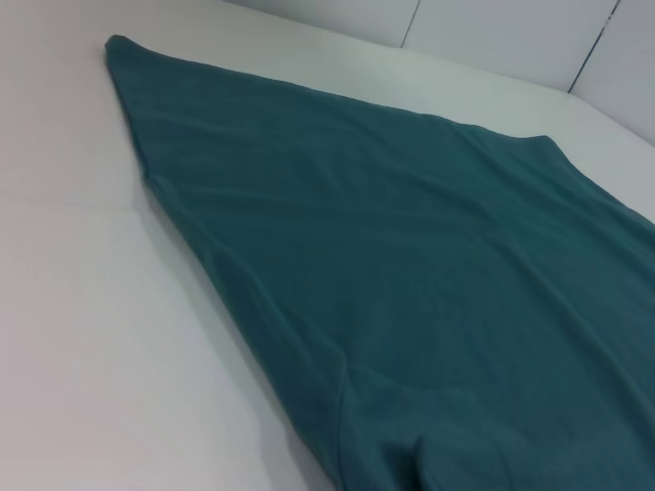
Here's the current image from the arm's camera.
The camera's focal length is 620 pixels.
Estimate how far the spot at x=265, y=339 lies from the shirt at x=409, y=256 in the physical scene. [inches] 6.2 inches
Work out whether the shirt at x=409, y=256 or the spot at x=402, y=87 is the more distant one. The spot at x=402, y=87
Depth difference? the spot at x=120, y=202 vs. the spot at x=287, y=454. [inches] 4.3 inches
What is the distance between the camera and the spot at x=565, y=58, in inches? 44.8 inches
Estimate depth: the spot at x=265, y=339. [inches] 11.5 inches
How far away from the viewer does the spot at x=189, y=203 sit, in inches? 14.8 inches
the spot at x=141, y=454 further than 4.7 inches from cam Yes
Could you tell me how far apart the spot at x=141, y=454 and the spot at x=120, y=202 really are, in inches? 6.8 inches
